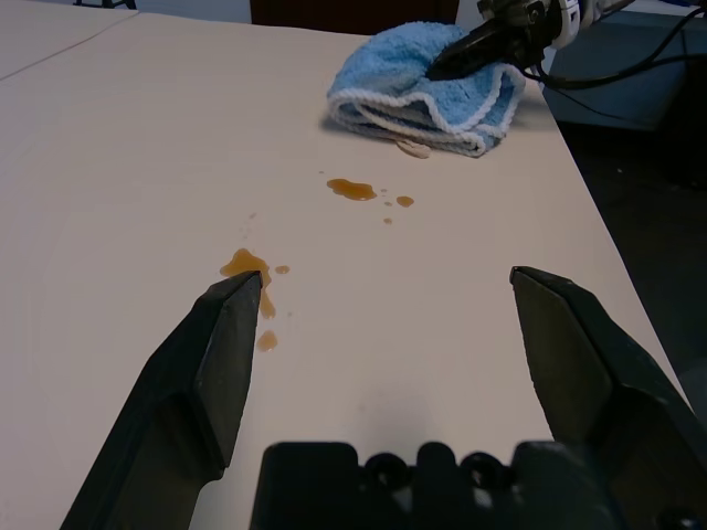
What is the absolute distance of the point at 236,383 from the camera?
0.10m

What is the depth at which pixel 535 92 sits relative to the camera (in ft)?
1.81

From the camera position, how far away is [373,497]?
0.06 m

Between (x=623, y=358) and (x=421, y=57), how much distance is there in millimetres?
386

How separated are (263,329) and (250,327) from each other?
12.5 centimetres

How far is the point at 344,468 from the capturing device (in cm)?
5.9

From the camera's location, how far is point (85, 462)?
0.564 ft

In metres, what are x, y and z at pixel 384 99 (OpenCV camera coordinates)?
(0.028, -0.155, 0.400)

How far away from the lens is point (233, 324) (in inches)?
4.01

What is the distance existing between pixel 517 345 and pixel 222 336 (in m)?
0.19

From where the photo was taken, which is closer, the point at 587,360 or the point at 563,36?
the point at 587,360

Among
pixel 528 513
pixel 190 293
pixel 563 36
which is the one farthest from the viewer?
pixel 563 36

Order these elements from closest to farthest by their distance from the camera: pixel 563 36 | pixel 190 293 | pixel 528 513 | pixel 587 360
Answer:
1. pixel 528 513
2. pixel 587 360
3. pixel 190 293
4. pixel 563 36

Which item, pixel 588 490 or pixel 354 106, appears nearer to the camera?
pixel 588 490

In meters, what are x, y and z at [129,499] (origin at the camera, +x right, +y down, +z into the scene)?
(-0.033, 0.034, 0.064)

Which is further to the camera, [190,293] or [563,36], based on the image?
[563,36]

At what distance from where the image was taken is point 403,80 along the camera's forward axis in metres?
0.40

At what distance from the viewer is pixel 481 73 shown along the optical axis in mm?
415

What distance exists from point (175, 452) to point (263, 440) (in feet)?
0.38

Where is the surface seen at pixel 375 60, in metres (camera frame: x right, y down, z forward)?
(0.019, -0.195, 0.405)

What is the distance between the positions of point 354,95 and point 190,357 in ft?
1.20

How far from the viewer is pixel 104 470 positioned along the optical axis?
0.06 m

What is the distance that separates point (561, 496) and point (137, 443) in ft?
0.20
